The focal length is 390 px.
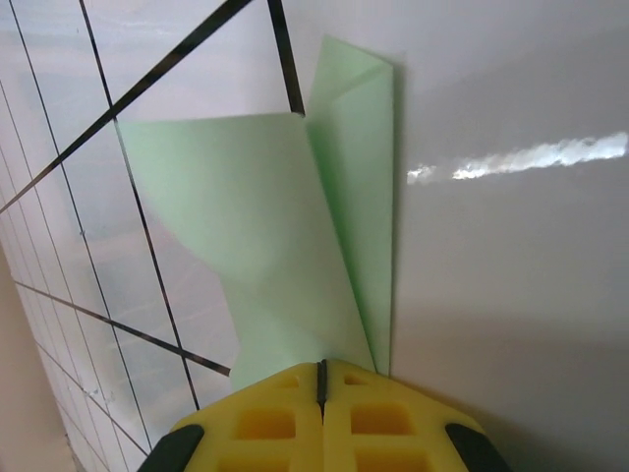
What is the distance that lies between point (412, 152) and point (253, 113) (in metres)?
0.04

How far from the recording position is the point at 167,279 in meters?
0.15

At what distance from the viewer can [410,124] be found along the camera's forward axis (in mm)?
63

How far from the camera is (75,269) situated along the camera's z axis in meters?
0.27

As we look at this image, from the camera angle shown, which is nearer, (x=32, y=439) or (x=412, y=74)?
(x=412, y=74)

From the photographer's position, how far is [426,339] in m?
0.07

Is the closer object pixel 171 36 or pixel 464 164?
pixel 464 164

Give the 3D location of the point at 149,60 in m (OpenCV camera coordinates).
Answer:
(-0.050, -0.055, 0.117)

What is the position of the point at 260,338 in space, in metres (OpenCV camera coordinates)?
(-0.015, 0.028, 0.111)

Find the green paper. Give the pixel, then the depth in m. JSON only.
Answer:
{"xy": [265, 216], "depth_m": 0.078}

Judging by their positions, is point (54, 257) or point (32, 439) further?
point (32, 439)

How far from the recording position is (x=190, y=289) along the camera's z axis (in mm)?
140

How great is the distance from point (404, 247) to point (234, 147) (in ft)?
0.12

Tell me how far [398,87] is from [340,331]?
0.162ft

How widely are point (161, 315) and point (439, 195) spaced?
14.3 cm

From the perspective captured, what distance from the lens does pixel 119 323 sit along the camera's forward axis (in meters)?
0.22

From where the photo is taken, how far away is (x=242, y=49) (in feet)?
0.28

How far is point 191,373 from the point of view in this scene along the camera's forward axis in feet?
0.53
